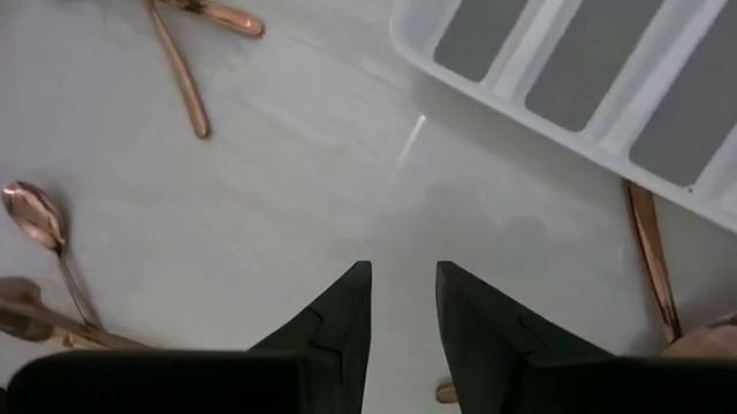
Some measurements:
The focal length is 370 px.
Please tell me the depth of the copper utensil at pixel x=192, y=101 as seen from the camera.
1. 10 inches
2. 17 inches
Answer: 1. 10 inches
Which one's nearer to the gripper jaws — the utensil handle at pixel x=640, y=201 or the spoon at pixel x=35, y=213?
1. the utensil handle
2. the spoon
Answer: 1. the utensil handle
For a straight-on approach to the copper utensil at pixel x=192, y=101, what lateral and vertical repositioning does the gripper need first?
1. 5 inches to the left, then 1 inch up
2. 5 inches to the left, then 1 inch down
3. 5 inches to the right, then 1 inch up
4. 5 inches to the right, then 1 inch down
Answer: 1. 5 inches to the left, then 1 inch up
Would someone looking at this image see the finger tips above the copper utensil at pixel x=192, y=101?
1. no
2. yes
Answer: 1. no
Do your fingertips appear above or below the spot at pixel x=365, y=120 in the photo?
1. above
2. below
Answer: 2. below
